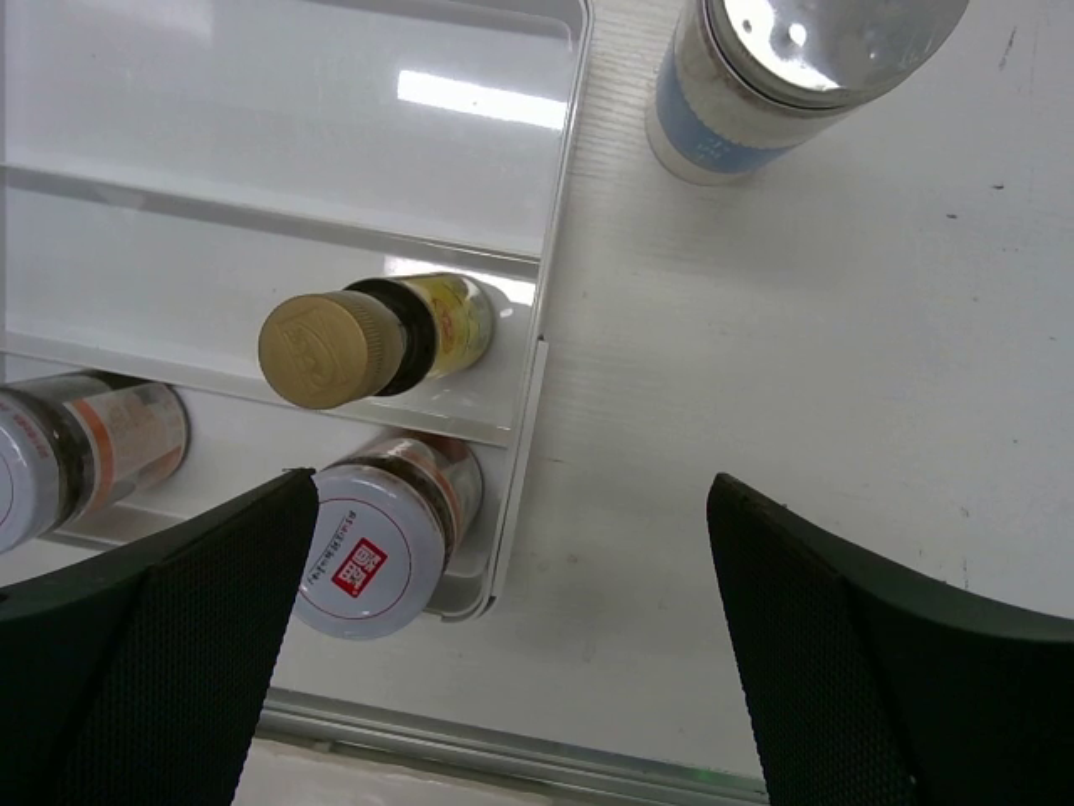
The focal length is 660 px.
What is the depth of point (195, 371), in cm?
31.9
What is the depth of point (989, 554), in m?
0.318
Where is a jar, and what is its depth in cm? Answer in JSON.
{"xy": [88, 437], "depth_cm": 25.8}
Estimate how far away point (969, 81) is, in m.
0.277
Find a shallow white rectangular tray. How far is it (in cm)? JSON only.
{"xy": [218, 160], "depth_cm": 29.9}
